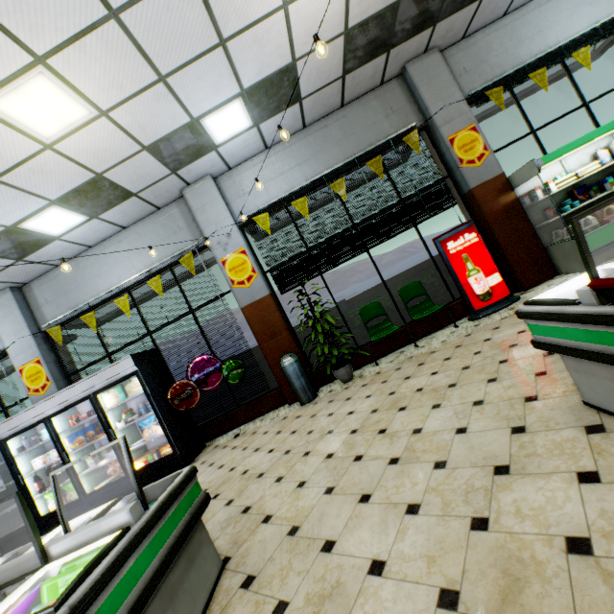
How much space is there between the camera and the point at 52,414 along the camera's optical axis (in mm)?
5723

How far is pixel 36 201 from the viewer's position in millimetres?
4855

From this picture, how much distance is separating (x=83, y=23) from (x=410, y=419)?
16.9 ft

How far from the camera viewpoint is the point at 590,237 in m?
5.10

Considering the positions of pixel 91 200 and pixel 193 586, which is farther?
pixel 91 200

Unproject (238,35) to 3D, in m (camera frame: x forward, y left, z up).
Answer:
(3.86, 0.86, 3.42)

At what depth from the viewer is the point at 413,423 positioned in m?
3.11

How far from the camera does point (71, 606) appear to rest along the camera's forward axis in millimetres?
1342

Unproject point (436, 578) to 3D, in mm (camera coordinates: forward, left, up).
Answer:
(1528, -647, -1349)

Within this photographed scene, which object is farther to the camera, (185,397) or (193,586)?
(185,397)

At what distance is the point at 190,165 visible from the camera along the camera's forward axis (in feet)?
19.1

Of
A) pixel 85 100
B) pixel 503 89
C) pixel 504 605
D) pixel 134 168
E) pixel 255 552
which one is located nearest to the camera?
pixel 504 605

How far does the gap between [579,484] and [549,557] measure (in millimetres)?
488

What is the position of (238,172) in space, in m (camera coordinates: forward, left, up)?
(6.57, 1.47, 2.88)

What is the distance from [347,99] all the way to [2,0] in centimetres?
521

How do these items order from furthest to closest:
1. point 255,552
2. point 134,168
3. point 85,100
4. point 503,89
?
point 503,89 > point 134,168 > point 85,100 > point 255,552

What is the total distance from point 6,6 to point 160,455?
6.32m

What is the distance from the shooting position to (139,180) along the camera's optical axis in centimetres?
553

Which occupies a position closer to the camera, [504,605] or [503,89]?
[504,605]

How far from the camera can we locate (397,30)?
5.08 m

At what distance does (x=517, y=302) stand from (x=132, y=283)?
25.3 ft

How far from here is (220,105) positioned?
4777 mm

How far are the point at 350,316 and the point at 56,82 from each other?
5590 mm
